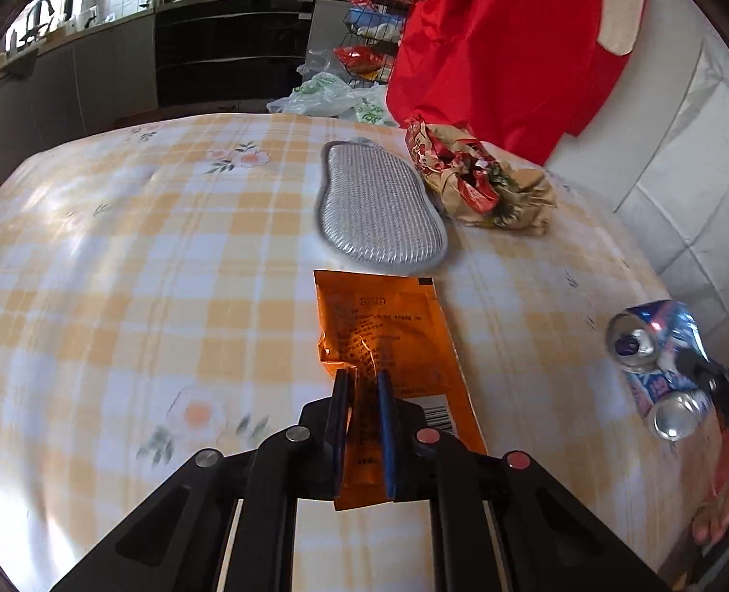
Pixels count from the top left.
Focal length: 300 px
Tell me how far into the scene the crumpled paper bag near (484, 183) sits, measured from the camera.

21.4 centimeters

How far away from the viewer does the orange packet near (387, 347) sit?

14.0 centimeters

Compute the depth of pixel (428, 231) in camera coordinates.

19.8 centimeters

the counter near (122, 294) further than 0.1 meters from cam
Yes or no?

Yes

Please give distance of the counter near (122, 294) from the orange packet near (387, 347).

16.5 centimeters

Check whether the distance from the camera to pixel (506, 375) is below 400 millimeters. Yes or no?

Yes

